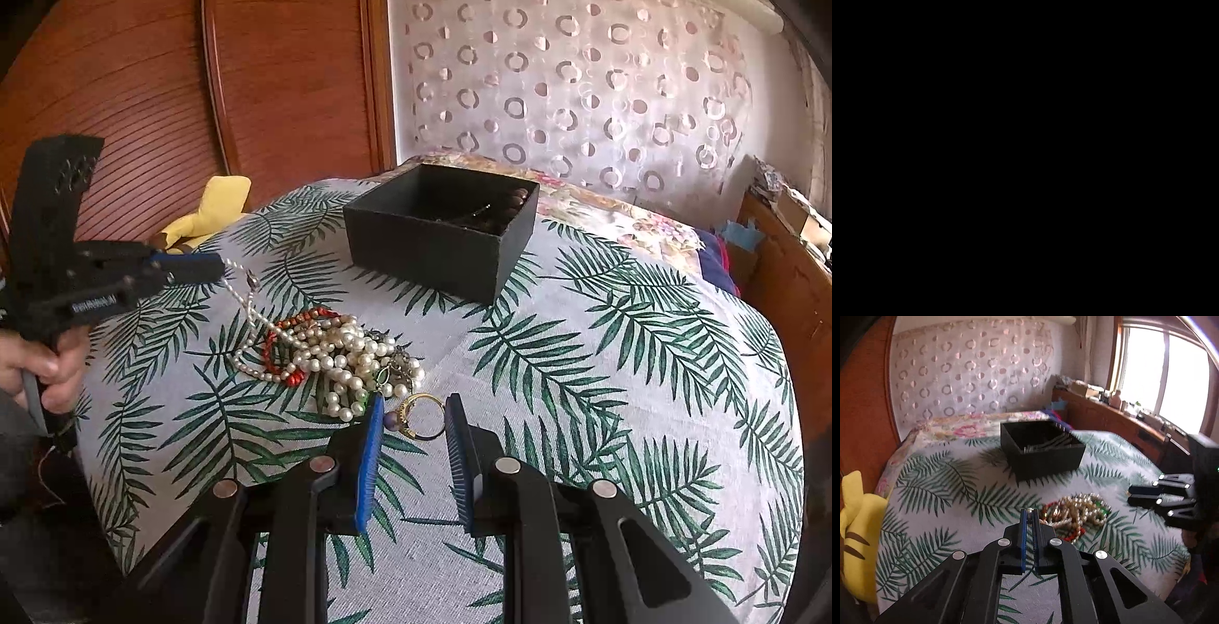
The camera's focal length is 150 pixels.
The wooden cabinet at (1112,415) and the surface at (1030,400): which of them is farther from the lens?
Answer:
surface at (1030,400)
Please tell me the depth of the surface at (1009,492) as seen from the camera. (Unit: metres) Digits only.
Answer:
0.223
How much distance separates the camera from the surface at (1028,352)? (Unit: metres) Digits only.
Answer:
1.486
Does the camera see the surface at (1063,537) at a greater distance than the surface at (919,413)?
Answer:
No.
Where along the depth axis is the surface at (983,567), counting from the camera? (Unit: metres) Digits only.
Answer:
0.053
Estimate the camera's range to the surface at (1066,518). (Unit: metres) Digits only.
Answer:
0.188
